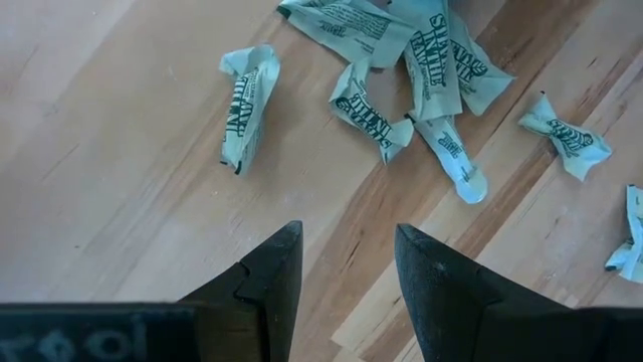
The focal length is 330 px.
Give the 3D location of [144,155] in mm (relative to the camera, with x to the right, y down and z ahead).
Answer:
(-84, -13, 151)

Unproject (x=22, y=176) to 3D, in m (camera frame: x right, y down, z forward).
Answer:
(-0.133, -0.003, 0.142)

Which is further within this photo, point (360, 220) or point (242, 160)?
point (360, 220)

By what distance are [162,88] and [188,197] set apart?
5.2cm

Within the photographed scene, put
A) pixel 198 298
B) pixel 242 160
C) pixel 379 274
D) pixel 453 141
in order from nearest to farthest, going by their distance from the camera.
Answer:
pixel 198 298 → pixel 242 160 → pixel 453 141 → pixel 379 274

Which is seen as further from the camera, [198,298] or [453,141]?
[453,141]

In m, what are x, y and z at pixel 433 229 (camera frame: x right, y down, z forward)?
(0.064, 0.027, 0.189)

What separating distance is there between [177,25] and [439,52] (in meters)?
0.12

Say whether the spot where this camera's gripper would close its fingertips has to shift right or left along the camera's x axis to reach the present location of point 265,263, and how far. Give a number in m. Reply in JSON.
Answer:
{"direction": "left", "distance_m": 0.024}

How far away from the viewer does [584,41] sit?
189 millimetres

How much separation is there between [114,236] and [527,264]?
0.781 ft

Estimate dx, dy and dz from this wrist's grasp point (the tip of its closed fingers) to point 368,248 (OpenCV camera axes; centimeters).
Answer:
(1.5, 1.7, 7.3)

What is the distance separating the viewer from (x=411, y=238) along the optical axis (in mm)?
99

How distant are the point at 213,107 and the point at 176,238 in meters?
0.07

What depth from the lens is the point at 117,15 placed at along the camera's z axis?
140 millimetres

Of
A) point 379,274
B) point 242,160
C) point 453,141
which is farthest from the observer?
point 379,274

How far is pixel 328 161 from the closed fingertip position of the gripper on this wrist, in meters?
0.07

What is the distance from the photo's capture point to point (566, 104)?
193 millimetres

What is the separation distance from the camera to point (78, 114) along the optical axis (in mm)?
143

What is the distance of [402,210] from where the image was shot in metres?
0.18

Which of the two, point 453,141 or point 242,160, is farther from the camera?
point 453,141

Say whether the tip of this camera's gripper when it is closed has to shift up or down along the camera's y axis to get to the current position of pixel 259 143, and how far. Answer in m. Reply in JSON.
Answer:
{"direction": "up", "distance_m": 0.039}

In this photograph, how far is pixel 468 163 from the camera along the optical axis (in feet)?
0.54

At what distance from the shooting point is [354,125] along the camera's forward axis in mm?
157

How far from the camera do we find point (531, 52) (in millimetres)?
183

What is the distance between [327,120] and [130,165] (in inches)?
3.78
